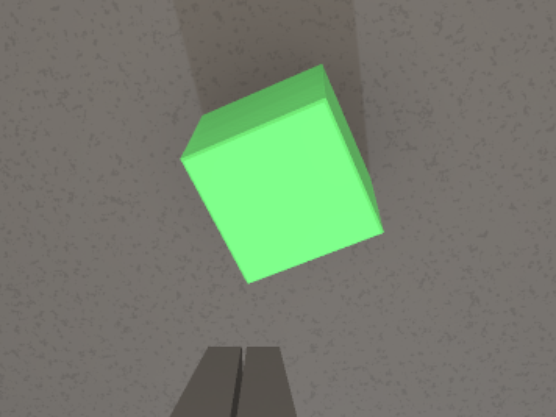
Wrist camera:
The block near <283, 175> is at a depth of 19.0 centimetres.
Pixel <492, 341> is at a depth of 26.7 centimetres.
Pixel <363, 288> is at a depth of 25.8 centimetres.
Pixel <335, 174> is at a depth of 18.9 centimetres.
Pixel <477, 324> is at a depth of 26.3 centimetres.
Pixel <119, 13> is at a depth of 21.8 centimetres.
